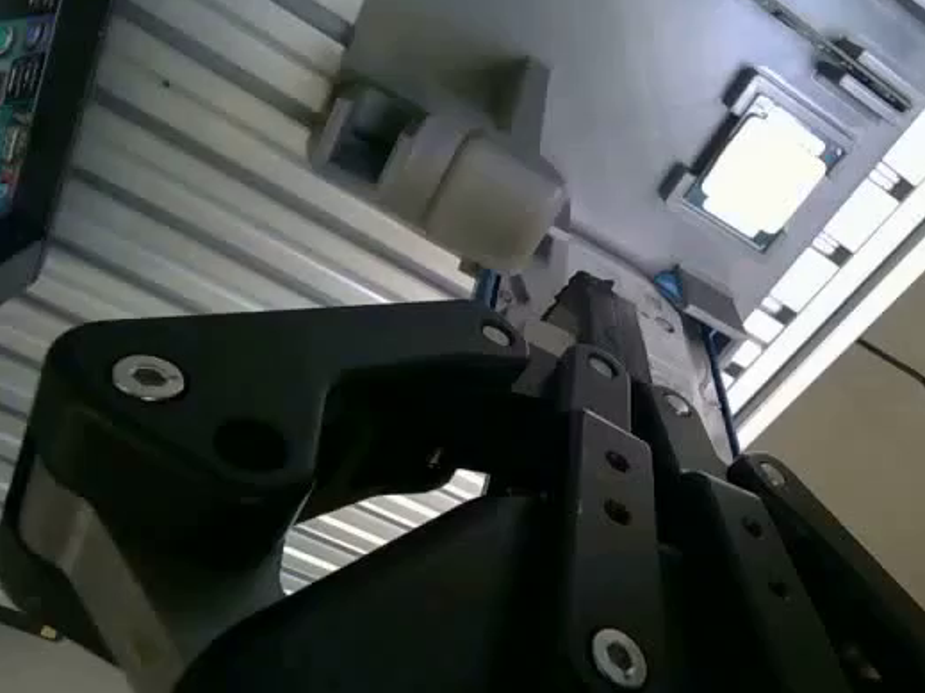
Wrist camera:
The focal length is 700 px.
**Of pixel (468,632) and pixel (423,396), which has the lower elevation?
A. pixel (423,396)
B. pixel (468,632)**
A.

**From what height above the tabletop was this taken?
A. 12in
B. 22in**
A.

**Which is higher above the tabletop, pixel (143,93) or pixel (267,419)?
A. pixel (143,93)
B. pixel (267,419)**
B.

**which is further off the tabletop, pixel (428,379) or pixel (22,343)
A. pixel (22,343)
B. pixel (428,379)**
B.

